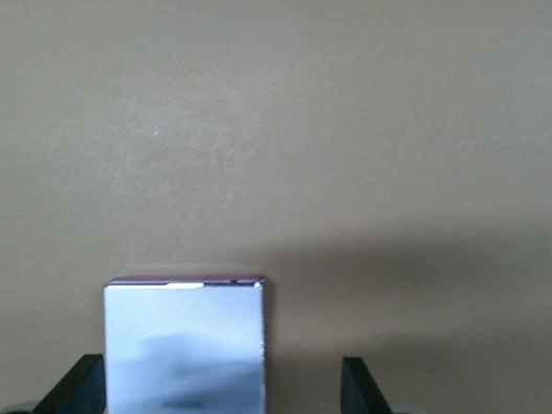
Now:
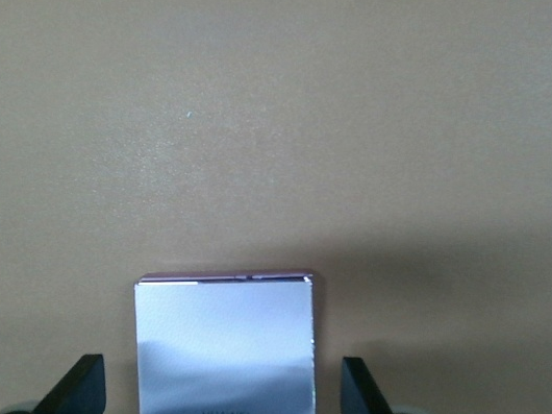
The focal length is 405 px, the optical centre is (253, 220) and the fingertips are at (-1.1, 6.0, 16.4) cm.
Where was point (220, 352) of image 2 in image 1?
[179, 349]
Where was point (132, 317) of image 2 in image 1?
[102, 316]
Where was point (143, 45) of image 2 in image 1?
[115, 69]
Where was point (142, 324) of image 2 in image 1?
[110, 323]
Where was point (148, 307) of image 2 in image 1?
[116, 307]
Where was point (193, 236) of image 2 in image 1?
[159, 243]
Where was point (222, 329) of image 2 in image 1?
[182, 328]
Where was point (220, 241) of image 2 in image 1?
[183, 248]
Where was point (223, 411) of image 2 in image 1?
[182, 401]
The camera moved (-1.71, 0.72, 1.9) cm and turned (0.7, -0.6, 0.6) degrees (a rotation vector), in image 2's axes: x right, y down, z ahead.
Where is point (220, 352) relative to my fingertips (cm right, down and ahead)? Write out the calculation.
Same point in image 1: (179, 349)
Lens distortion: small
Without the rotation = (179, 349) rotated by (-0.7, 0.6, -0.6) degrees = (184, 355)
Disparity in x = 184 - 220 = -36 px
Pixels from centre = 184 - 253 = -69 px
Depth = (focal length × move right - pixels from centre × move ahead) / disparity = (405 × (-1.71) - (-69) × 1.9) / (-36) = (-692.55 - (-131.1)) / (-36) = -561.45 / (-36) = 15.6 cm
Right of the camera = (x - centre x) × depth / focal length = (220 - 253) × 15.6 / 405 = -1.3 cm
Down from the camera = (y - centre y) × depth / focal length = (352 - 220) × 15.6 / 405 = 5.1 cm
Offset = (right, down, depth) - fingertips = (-1.3, 5.1, 15.6) - (-1.1, 6.0, 16.4) = (-0.2, -0.9, -0.8) cm
Between the fingers? yes
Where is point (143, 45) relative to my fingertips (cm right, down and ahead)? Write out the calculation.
Same point in image 1: (115, 69)
Lens distortion: small
Without the rotation = (115, 69) rotated by (-0.7, 0.6, -0.6) degrees = (119, 77)
Disparity in y = 77 - 45 = 32 px
Pixels from centre = 77 - 220 = -143 px
Depth = (focal length × move down - pixels from centre × move ahead) / disparity = (405 × 0.72 - (-143) × 1.9) / 32 = (291.6 - (-271.7)) / 32 = 563.3 / 32 = 17.6 cm
Right of the camera = (x - centre x) × depth / focal length = (143 - 253) × 17.6 / 405 = -4.8 cm
Down from the camera = (y - centre y) × depth / focal length = (45 - 220) × 17.6 / 405 = -7.6 cm
Offset = (right, down, depth) - fingertips = (-4.8, -7.6, 17.6) - (-1.1, 6.0, 16.4) = (-3.7, -13.6, 1.2) cm
Between the fingers? no
